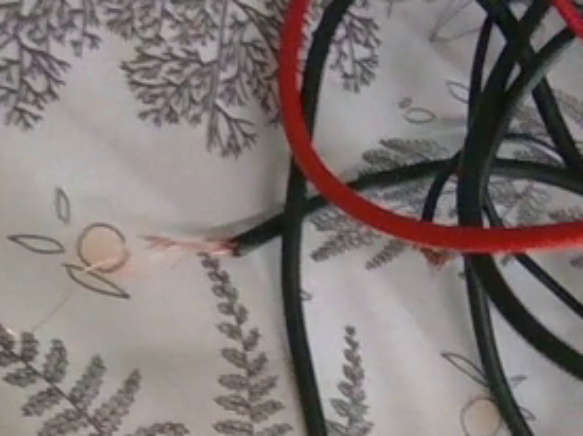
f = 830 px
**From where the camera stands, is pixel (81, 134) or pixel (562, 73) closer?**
pixel (81, 134)

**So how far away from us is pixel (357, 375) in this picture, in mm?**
It's about 137 millimeters away.

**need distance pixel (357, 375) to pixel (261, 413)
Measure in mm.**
Approximately 18 millimeters.

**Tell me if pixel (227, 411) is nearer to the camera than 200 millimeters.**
yes

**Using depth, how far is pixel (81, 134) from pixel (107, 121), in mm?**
Just about 4 millimeters.

